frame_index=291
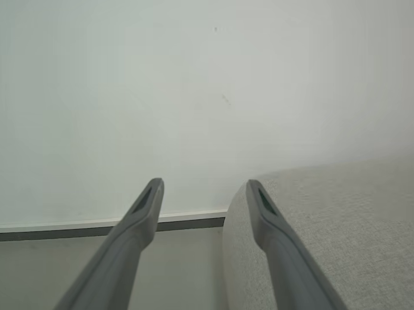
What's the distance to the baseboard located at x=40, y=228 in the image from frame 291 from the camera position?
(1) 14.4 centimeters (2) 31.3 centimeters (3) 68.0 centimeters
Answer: 3
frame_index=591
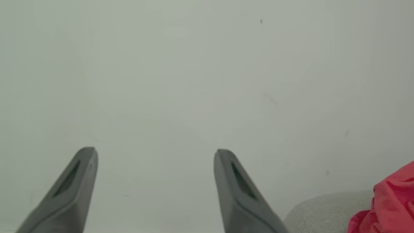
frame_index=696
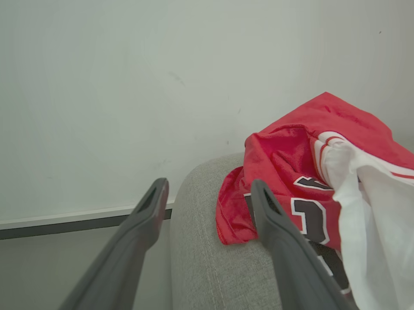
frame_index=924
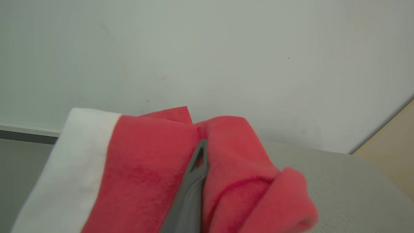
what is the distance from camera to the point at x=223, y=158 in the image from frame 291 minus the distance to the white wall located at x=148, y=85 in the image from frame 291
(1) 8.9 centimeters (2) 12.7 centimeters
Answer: 1
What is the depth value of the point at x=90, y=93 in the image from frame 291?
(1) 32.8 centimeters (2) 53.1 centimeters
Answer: 2
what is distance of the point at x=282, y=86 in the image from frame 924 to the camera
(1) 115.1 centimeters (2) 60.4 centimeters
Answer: 2
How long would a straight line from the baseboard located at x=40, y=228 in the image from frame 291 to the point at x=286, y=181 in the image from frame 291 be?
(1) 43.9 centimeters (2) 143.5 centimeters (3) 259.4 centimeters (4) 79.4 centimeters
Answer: 4
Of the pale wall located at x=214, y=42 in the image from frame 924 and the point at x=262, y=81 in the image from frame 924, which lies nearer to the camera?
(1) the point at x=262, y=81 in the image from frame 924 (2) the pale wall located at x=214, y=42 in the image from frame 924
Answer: 2
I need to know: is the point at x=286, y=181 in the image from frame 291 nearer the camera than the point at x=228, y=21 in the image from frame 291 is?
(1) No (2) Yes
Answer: 2
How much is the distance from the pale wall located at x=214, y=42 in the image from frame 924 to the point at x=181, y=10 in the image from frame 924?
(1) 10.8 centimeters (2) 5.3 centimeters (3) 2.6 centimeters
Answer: 1
